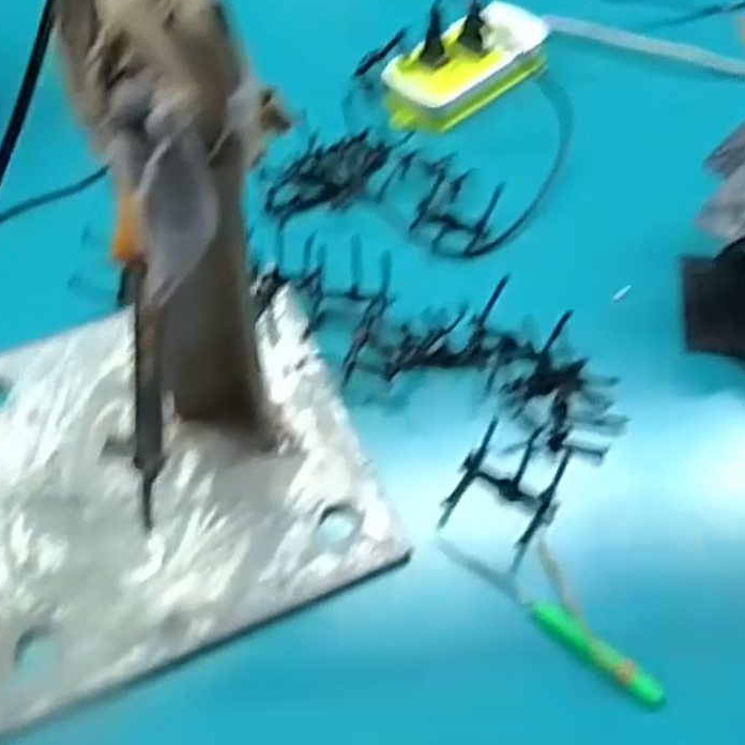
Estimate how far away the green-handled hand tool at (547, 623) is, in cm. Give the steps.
Edges: (439, 537), (655, 708)
True size across the view: about 12.7 cm
Size in pixels = sqrt((655 - 439)^2 + (708 - 537)^2) = 275 px
Focal length: about 810 px
Depth = focal length * true size / size in pixels = 810 * 12.7 / 275 = 37.4 cm
